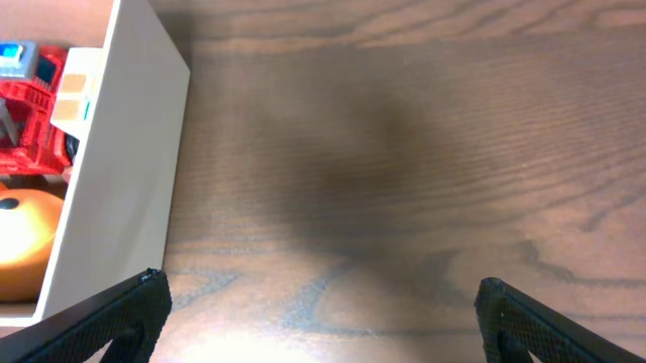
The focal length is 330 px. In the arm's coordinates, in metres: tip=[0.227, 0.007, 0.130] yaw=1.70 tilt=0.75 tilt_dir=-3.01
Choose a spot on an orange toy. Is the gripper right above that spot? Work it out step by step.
Orange toy: pixel (30, 207)
Where the gripper would land: (320, 294)
Error right in the picture ≈ -0.162 m
Error up in the picture ≈ 0.044 m
Picture right, in the arm's axes = (cos(yaw), sin(yaw)) = (cos(1.70), sin(1.70)) = (-0.129, 0.992)
Picture up, in the arm's axes = (-sin(yaw), cos(yaw)) = (-0.992, -0.129)
Move = error right × picture right + error up × picture up = -0.162 × (-0.129, 0.992) + 0.044 × (-0.992, -0.129) = (-0.023, -0.166) m
Goal = tip + move = (0.227, 0.007) + (-0.023, -0.166) = (0.204, -0.159) m
Distance to move = √((-0.023)² + (-0.166)²) = 0.168 m
Lined up (within 0.02 m)? 0.168 ≥ 0.02, so no
